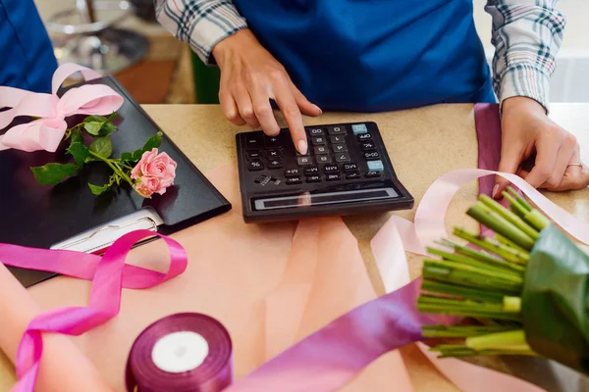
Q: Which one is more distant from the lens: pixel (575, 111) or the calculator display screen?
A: pixel (575, 111)
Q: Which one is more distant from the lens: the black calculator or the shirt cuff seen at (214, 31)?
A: the shirt cuff
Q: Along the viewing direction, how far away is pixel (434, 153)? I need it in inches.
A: roughly 36.9 inches
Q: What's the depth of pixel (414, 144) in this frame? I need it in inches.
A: roughly 37.5 inches
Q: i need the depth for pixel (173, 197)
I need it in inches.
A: roughly 33.8 inches
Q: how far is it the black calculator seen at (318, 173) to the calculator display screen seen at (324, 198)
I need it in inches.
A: roughly 1.5 inches
